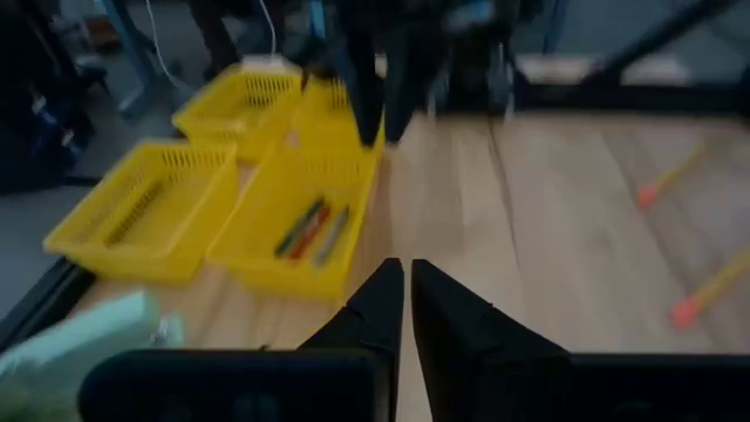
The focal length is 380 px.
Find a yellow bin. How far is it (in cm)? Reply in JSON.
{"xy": [136, 232], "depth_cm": 38.2}
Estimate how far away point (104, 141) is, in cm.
207.8
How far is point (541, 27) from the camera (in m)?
2.245
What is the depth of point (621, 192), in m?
0.409
